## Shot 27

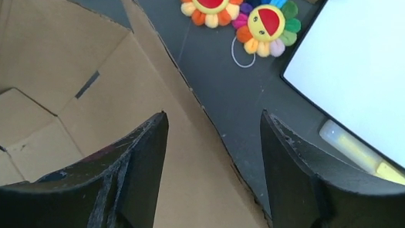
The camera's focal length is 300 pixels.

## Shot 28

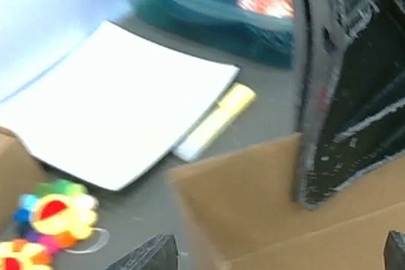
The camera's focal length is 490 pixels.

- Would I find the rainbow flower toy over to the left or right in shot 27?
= right
